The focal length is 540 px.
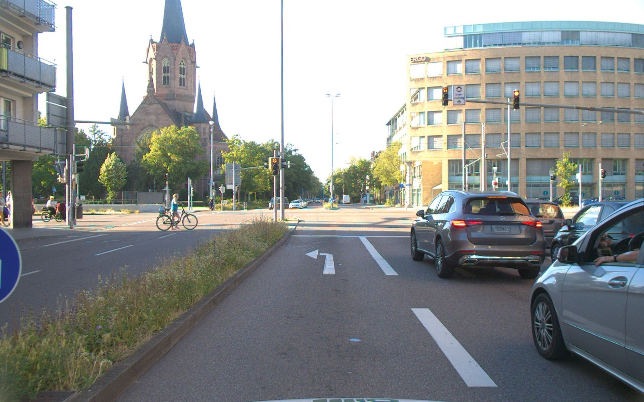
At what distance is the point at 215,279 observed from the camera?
8.54m

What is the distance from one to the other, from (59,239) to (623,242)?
857 inches

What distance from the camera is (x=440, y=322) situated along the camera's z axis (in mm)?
6603

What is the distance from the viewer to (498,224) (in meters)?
9.64

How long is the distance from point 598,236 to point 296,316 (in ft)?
13.0

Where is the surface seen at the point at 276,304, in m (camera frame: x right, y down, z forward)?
(-0.72, 1.44, 7.69)

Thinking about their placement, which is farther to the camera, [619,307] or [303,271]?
[303,271]

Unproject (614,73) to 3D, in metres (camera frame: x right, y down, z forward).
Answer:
(41.95, -17.29, 79.12)

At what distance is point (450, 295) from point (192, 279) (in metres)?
3.92

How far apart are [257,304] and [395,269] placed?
4469 millimetres

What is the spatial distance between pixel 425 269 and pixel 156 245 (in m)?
9.86

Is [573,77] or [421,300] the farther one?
[573,77]

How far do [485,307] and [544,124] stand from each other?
254ft

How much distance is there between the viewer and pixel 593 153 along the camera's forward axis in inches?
3094

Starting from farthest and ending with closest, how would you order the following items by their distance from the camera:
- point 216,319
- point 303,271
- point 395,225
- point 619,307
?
point 395,225, point 303,271, point 216,319, point 619,307

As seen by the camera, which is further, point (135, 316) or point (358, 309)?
point (358, 309)

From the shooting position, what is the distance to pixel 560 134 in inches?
3081

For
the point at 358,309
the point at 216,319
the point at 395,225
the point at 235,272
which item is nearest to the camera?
the point at 216,319

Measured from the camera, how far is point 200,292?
7.45 m

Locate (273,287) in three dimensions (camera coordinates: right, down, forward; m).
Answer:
(-0.90, 1.43, 9.01)

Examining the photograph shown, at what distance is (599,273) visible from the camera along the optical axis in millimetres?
4365

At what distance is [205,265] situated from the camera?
8.81m

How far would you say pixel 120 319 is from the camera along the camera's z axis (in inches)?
210
